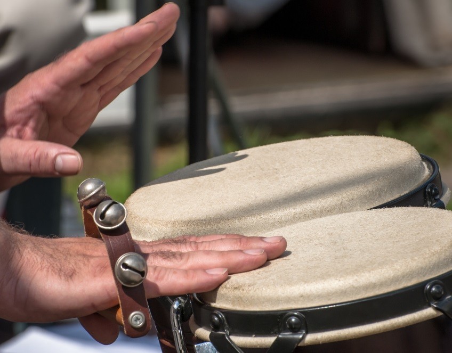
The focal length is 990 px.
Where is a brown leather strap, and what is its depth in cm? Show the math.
Location: (114, 252)
Edge pixels: (95, 206), (143, 335)
Size in pixels = sqrt((143 - 95)**2 + (335 - 206)**2) = 138 px
True size ~ 8.1 cm
Distance from the camera = focal length * true size / size in pixels = 990 * 8.1 / 138 = 58.1 cm
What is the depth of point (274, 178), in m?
0.694
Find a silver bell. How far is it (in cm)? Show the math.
Location: (131, 269)
Edge pixels: (128, 286), (134, 252)
Size in pixels = sqrt((134 - 128)**2 + (286 - 252)**2) = 35 px
True size ~ 2.0 cm
Distance from the camera = focal length * true size / size in pixels = 990 * 2.0 / 35 = 56.6 cm
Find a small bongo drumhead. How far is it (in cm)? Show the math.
Location: (275, 186)
Edge pixels: (128, 213), (427, 165)
Size in pixels = sqrt((427 - 128)**2 + (213 - 165)**2) = 303 px
True size ~ 20.6 cm
Distance from the camera = focal length * true size / size in pixels = 990 * 20.6 / 303 = 67.3 cm
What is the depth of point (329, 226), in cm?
62.4
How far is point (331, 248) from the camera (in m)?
0.594
